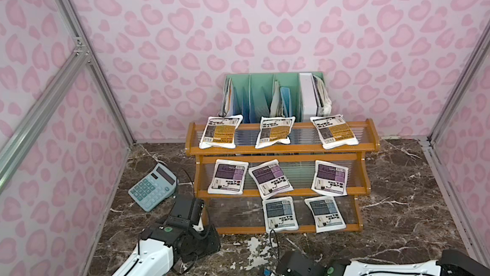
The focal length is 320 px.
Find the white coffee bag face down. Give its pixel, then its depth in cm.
(221, 131), 81.9 cm
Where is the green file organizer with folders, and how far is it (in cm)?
(303, 97), 98.0 cm
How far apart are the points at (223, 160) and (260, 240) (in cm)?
26.8
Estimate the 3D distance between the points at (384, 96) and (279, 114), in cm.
41.9
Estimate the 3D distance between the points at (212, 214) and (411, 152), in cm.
76.8
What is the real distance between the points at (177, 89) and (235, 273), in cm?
64.7
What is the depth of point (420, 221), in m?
1.01
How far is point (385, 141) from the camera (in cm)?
124.0
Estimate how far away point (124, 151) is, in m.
1.25
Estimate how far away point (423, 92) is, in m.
1.12
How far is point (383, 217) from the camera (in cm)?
102.0
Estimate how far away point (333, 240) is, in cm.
96.6
